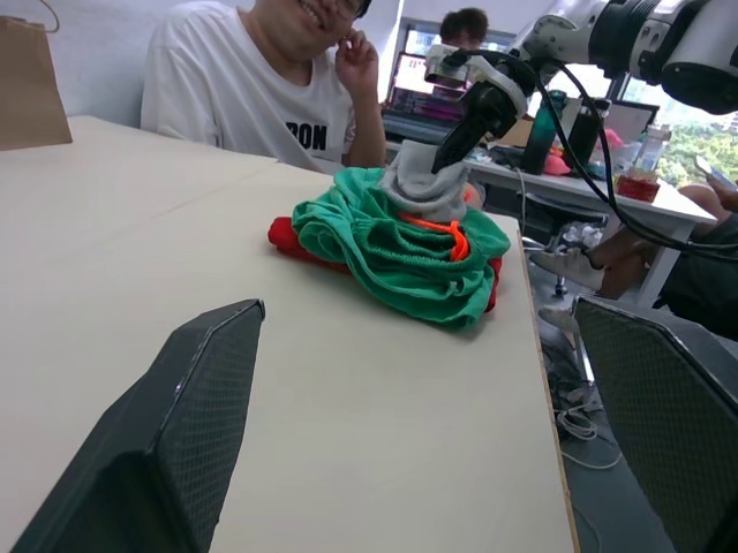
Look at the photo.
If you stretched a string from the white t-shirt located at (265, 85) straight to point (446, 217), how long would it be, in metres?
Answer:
Around 0.573 metres, point to point.
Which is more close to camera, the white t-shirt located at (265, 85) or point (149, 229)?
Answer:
That would be point (149, 229).
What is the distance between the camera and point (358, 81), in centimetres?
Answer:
Roughly 90.1 centimetres.
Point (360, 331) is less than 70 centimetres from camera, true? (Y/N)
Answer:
Y
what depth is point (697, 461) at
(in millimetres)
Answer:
Estimated at 64 millimetres.
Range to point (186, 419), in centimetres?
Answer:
The depth is 6.2 centimetres.
